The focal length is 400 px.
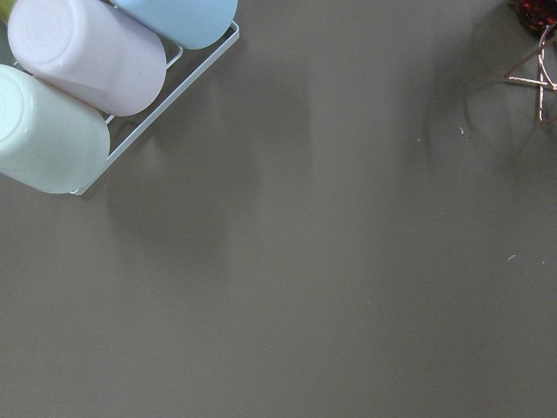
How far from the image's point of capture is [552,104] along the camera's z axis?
1.389ft

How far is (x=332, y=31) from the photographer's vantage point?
0.42 m

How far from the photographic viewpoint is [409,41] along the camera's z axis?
16.60 inches

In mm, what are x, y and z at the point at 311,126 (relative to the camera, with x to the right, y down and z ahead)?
(32, -85, 408)

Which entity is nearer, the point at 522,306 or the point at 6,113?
the point at 6,113

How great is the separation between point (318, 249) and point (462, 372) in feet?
0.60

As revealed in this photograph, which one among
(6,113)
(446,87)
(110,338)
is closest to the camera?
(6,113)

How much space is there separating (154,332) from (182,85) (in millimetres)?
238

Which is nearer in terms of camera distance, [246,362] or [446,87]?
[246,362]

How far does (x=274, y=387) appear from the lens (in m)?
0.38

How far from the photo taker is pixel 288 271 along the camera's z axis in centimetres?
39.3

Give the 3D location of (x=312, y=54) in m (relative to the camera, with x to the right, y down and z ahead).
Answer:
(0.035, -0.161, 0.415)

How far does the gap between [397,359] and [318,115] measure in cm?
25.2

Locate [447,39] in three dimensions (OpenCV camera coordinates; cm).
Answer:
(17.7, -18.0, 42.4)

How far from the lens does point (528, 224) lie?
0.41m

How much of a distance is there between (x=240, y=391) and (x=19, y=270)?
9.33 inches

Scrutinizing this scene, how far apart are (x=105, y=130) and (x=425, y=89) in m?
0.31

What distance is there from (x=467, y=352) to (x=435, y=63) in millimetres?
294

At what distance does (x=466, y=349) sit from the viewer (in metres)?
0.40

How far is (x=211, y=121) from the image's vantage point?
1.322ft

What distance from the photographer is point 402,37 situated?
42.1 centimetres

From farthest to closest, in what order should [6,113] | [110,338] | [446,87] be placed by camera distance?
[446,87] > [110,338] > [6,113]

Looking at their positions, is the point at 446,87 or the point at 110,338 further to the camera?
the point at 446,87
